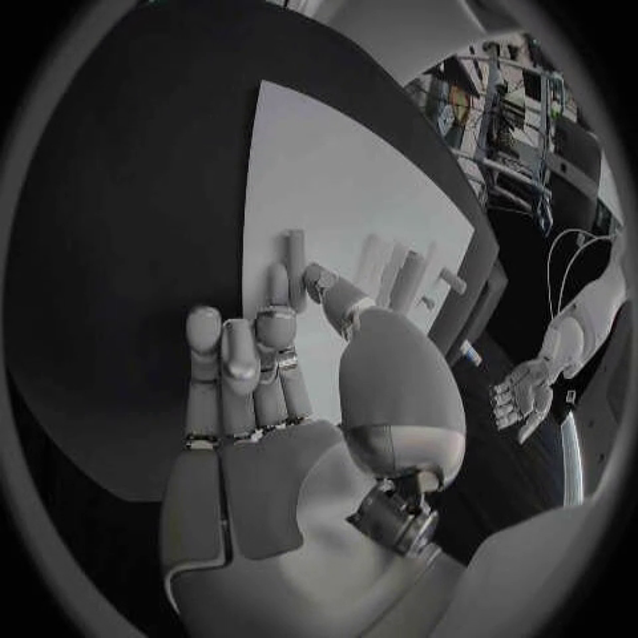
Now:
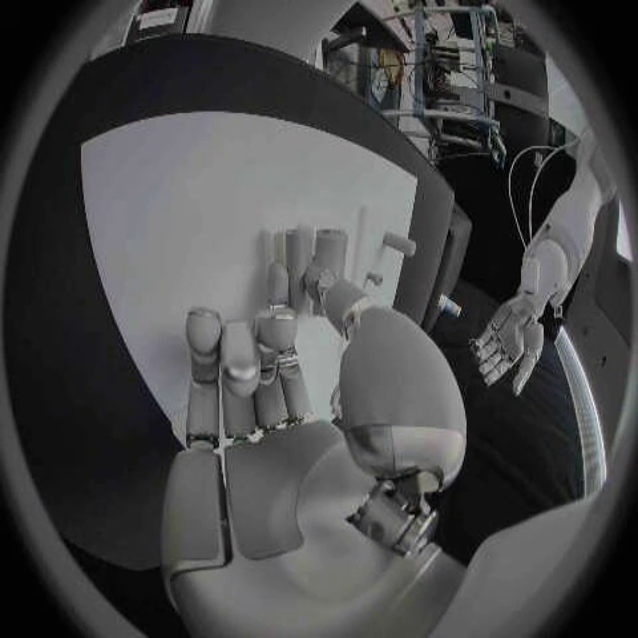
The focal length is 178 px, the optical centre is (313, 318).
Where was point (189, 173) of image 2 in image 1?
[343, 167]
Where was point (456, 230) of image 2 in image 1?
[493, 283]
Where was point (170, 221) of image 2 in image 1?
[319, 195]
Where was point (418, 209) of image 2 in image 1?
[468, 254]
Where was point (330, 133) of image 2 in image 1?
[428, 177]
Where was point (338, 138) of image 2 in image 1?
[432, 184]
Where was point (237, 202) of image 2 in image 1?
[365, 206]
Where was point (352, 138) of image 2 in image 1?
[440, 186]
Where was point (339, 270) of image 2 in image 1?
[416, 286]
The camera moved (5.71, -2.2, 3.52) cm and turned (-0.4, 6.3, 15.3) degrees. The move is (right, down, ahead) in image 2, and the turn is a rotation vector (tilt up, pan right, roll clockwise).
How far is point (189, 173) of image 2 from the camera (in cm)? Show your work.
Same point in image 1: (343, 167)
Lens distortion: too large to triangulate
Estimated depth ≈ 7.5 cm
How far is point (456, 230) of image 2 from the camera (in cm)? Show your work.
Same point in image 1: (493, 283)
Lens distortion: too large to triangulate
Estimated depth ≈ 75.9 cm
